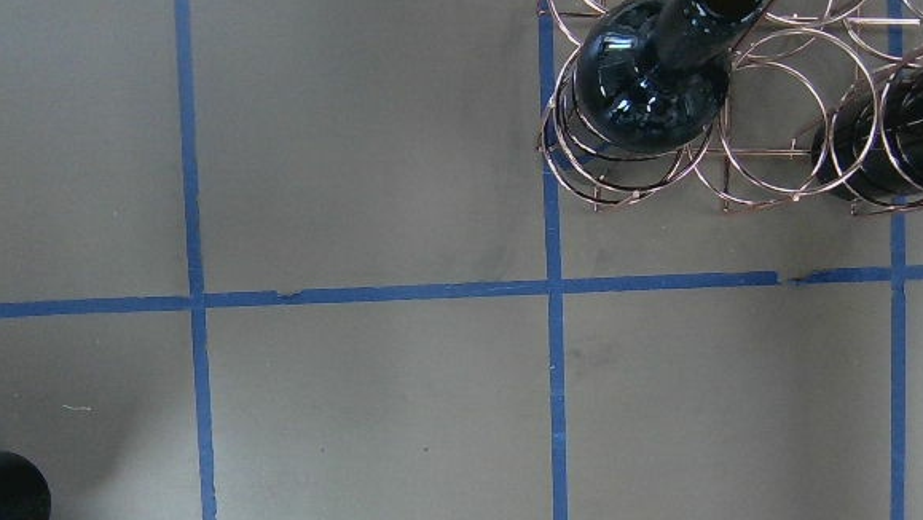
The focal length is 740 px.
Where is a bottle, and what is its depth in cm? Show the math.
Location: (652, 61)
Endpoints: (603, 18), (730, 71)
Size in pixels = sqrt((730 - 603)^2 + (71 - 18)^2) = 138 px
Actual size ≈ 6.2 cm
Depth = focal length * actual size / size in pixels = 740 * 6.2 / 138 = 33.2 cm
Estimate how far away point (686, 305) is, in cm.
50.7
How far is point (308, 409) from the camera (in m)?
0.508
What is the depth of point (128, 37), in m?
0.489
